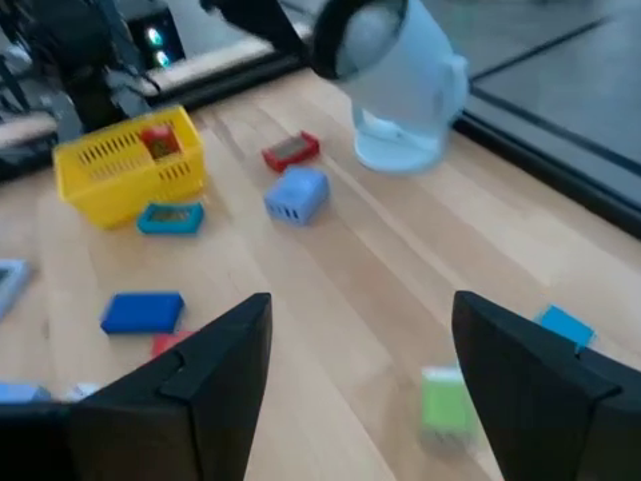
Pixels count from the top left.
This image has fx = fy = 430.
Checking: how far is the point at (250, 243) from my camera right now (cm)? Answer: The point at (250, 243) sits about 43 cm away.
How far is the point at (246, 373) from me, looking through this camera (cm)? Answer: Maybe 8 cm.
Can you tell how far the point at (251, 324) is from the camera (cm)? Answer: Looks like 9 cm.
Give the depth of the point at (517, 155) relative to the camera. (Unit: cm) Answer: The camera is 45 cm from the point at (517, 155).
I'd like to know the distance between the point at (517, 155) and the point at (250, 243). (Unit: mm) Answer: Close to 292 mm.
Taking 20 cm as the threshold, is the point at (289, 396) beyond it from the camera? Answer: Yes.
